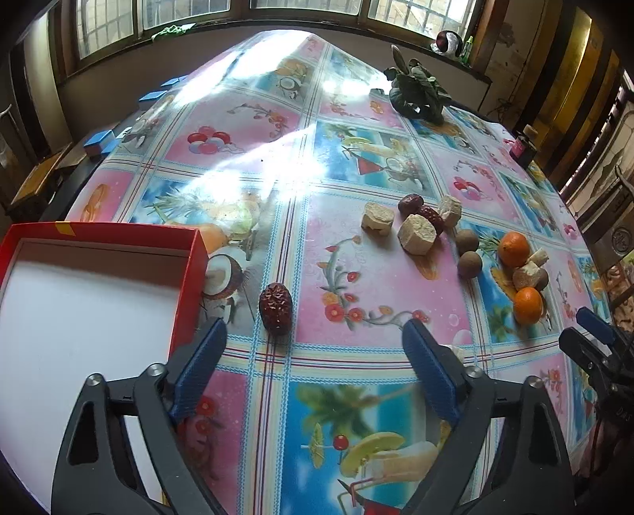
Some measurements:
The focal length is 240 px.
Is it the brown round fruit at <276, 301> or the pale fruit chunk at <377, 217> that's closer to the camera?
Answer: The brown round fruit
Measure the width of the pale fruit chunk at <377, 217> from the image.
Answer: 23mm
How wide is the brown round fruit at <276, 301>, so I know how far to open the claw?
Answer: 18mm
